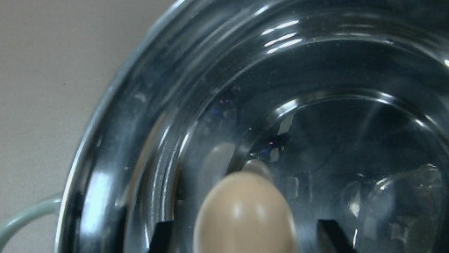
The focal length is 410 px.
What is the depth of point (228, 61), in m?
0.174
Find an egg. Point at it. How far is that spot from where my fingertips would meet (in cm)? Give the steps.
Where the fingertips would meet: pixel (245, 244), depth ≈ 16.0 cm
Egg: pixel (245, 242), depth ≈ 15.2 cm
Ahead = object depth - fingertip depth = 15.2 - 16.0 = -0.8 cm
Right of the fingertips ≈ -0.1 cm
Down from the fingertips ≈ -0.4 cm
Straight-line distance = sqrt(ahead^2 + right^2 + down^2) = sqrt((-0.8)^2 + (-0.1)^2 + (-0.4)^2) = 0.9 cm
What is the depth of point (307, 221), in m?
0.226
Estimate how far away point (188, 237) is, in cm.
20.3
